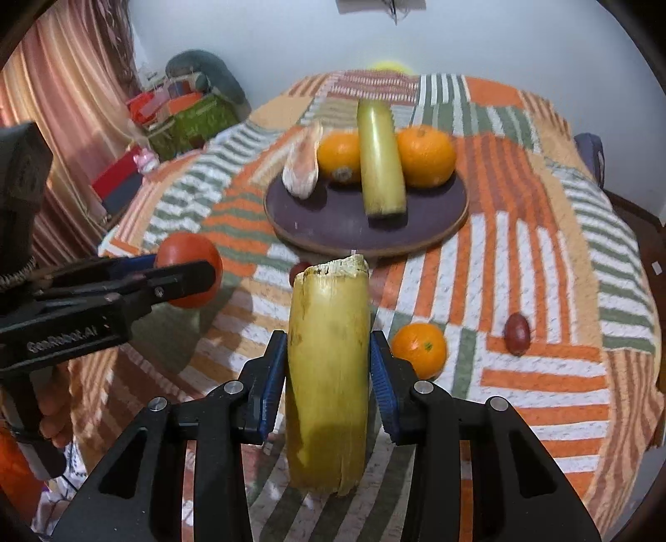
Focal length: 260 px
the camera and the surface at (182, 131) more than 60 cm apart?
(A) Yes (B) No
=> A
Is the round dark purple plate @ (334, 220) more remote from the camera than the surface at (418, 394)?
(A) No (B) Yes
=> B
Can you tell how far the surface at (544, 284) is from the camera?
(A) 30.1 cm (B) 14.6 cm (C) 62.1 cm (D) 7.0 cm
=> B
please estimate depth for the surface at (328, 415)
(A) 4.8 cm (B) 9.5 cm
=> B
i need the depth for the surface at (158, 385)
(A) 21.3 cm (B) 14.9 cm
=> B
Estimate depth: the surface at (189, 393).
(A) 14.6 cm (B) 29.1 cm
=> A
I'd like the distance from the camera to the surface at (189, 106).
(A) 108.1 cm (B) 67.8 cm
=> A
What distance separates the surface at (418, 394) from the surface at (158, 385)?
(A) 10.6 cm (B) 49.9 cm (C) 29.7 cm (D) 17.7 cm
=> D
